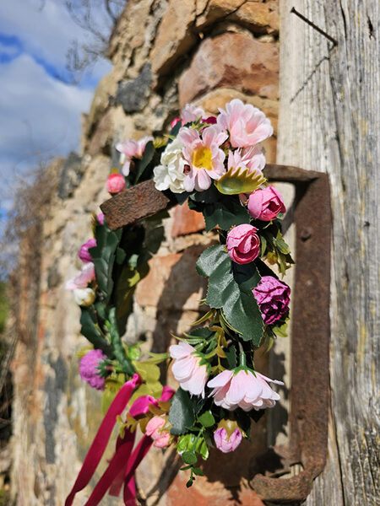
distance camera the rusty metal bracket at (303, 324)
43.4 centimeters

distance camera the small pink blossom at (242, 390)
34.9 centimeters

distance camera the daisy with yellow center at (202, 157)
38.1 centimeters

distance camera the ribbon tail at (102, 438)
44.7 centimeters

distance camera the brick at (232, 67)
47.5 centimeters

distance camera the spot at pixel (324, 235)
42.6 centimeters

